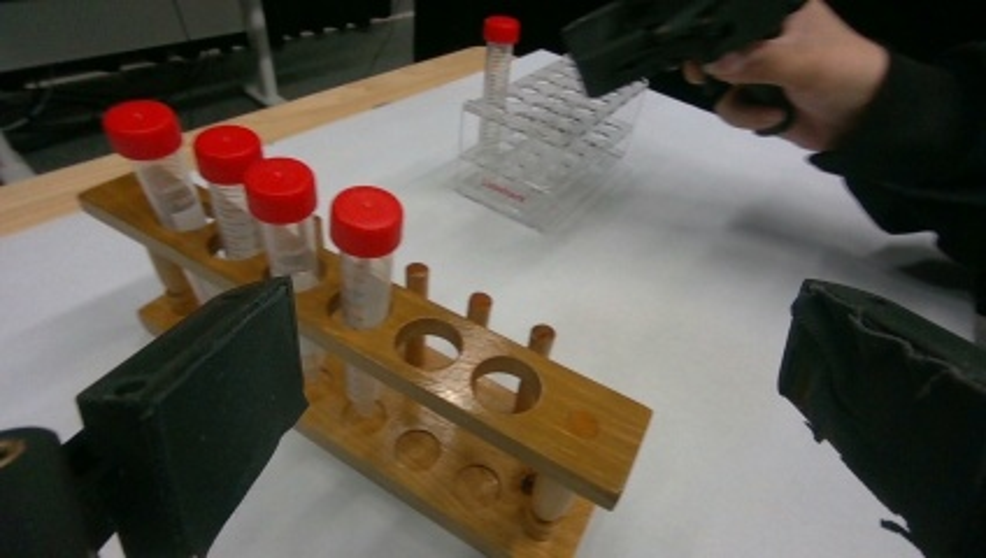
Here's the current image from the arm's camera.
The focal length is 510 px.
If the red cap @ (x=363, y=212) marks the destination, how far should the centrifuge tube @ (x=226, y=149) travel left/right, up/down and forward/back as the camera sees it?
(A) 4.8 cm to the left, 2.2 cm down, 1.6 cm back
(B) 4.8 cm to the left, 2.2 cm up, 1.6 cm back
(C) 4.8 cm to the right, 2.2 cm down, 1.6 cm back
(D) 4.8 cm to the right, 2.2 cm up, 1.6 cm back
C
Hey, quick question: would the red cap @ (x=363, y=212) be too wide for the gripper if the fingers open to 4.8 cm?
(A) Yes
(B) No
B
